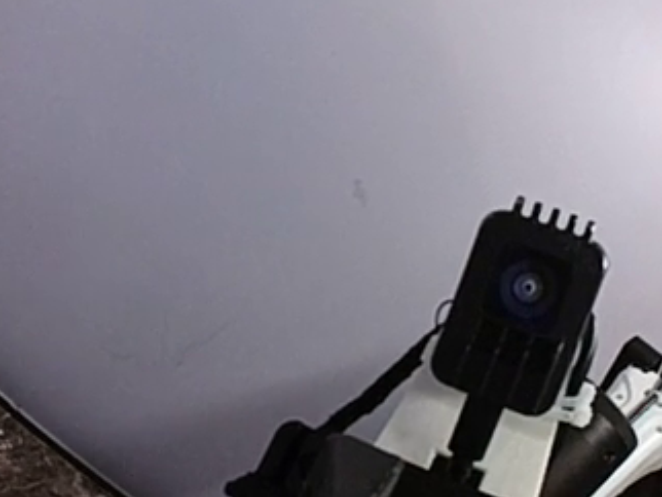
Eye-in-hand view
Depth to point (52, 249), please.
It's 72.3 centimeters away.
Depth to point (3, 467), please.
It's 59.5 centimeters away.
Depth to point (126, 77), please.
It's 68.8 centimeters away.
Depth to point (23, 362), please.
It's 74.3 centimeters away.
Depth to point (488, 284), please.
It's 18.5 centimeters away.
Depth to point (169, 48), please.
It's 67.9 centimeters away.
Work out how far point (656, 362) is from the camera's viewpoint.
That's 46.5 centimeters.
